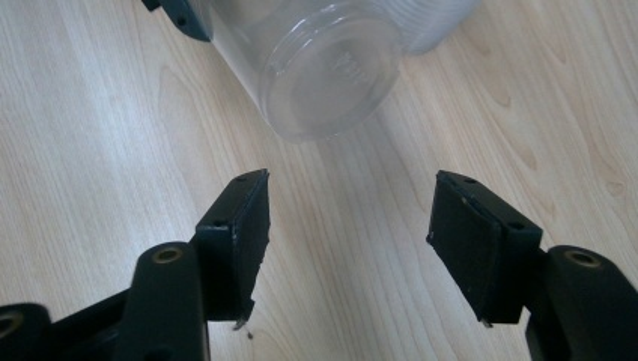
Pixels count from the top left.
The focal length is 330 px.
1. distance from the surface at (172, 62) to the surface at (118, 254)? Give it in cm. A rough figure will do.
12 cm
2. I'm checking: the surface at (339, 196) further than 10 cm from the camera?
Yes
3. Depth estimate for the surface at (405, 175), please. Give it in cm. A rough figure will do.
22 cm
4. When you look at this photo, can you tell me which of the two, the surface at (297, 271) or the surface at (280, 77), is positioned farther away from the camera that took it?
The surface at (297, 271)
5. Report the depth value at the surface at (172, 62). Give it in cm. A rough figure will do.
21 cm
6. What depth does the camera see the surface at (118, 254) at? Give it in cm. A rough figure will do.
19 cm
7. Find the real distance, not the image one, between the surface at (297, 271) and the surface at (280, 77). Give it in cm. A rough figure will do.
14 cm
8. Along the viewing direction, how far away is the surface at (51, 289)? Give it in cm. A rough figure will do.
18 cm
